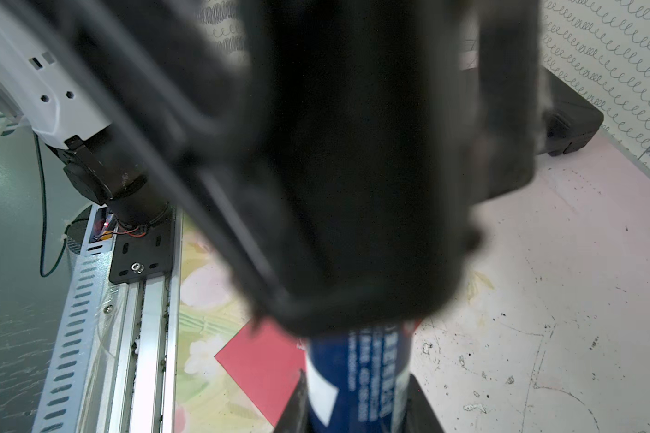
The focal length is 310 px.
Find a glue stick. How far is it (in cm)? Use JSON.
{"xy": [358, 377], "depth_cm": 6.3}
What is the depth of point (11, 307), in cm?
36.5
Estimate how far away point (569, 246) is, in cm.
41.6
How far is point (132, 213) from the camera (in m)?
0.401
